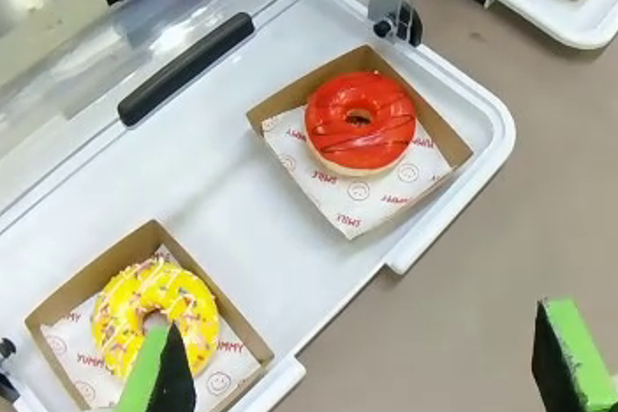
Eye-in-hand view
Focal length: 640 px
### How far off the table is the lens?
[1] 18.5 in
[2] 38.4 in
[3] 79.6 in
[1]

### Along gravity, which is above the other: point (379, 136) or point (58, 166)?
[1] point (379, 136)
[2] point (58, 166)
[2]

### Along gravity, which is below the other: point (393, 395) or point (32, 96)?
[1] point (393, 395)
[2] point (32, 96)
[1]

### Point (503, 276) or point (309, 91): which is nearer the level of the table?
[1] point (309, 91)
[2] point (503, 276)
[2]

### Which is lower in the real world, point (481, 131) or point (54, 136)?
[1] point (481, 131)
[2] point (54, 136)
[1]

